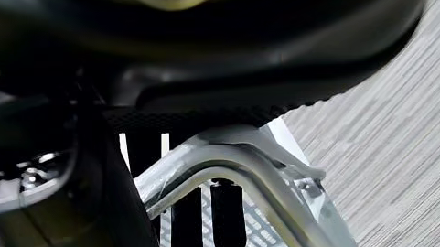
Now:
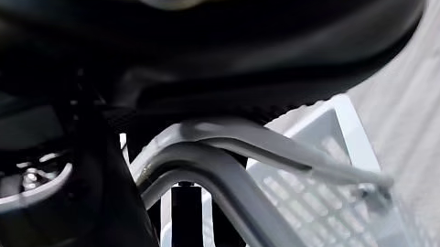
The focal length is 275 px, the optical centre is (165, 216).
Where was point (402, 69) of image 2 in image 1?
out of view
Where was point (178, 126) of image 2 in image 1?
moved
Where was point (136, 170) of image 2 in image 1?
moved
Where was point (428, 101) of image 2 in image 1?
out of view
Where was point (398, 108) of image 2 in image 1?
out of view
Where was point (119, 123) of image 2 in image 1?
on the gripper
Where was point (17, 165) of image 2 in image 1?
on the gripper
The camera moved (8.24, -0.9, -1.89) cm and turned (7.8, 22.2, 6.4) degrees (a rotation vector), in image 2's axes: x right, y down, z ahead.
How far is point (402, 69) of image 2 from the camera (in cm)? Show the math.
Same point in image 1: out of view, so can't triangulate
Depth by eye ≈ 81.9 cm
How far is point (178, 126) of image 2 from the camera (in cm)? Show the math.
Same point in image 1: it moved, so can't triangulate
Depth by eye ≈ 7.4 cm
